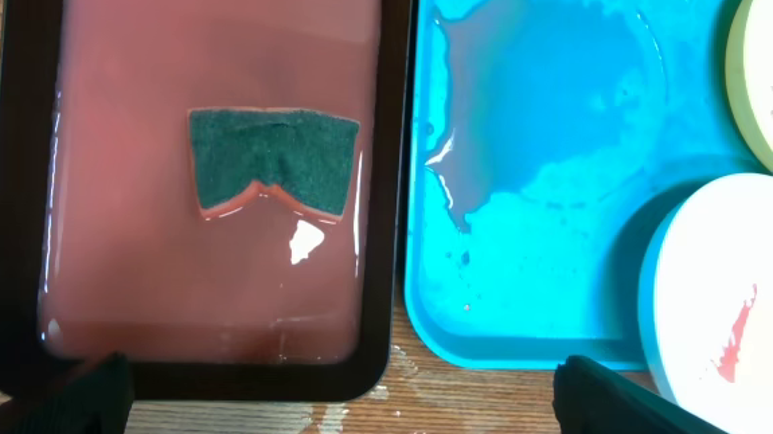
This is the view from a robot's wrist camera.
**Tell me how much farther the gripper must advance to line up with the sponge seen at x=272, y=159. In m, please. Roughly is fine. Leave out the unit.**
0.14

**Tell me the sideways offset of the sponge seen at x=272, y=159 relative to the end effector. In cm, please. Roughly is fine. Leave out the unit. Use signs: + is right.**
-4

